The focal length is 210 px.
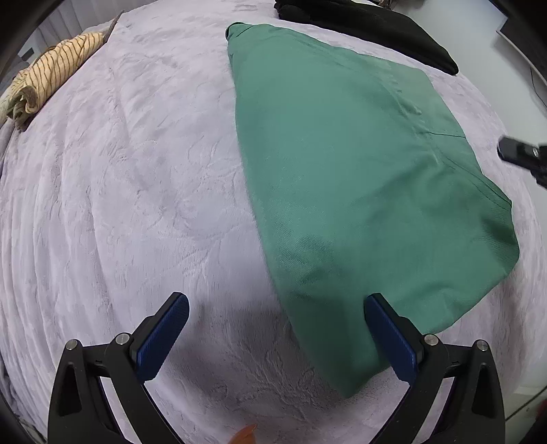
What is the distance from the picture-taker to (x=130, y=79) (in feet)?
0.648

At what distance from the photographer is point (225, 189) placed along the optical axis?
0.530 ft
